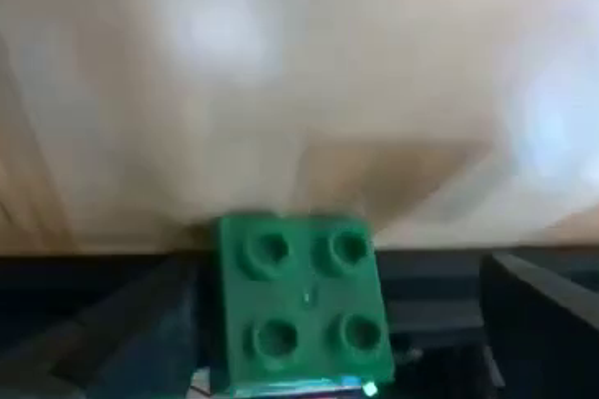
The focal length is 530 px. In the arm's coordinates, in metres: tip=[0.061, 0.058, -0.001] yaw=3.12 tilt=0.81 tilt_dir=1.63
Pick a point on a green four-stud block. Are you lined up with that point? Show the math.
Green four-stud block: at (299, 304)
Going straight down, the gripper lands at: (334, 230)
Offset right in the picture ≈ -0.009 m
Offset up in the picture ≈ 0.012 m (as if seen from straight overhead; perspective puts the point's pixel below the landing spot)
Picture right, in the arm's axes = (cos(yaw), sin(yaw)) = (cos(3.12), sin(3.12)) = (-1.000, 0.022)
Picture up, in the arm's axes = (-sin(yaw), cos(yaw)) = (-0.022, -1.000)
Move = offset right · picture right + offset up · picture up = -0.009 · (-1.000, 0.022) + 0.012 · (-0.022, -1.000) = (0.009, -0.012) m
New position = tip + move = (0.061, 0.058) + (0.009, -0.012) = (0.070, 0.046) m
Length of the move = √(0.009² + (-0.012)²) = 0.015 m
Lined up (within 0.02 m)? 0.015 < 0.02, so yes
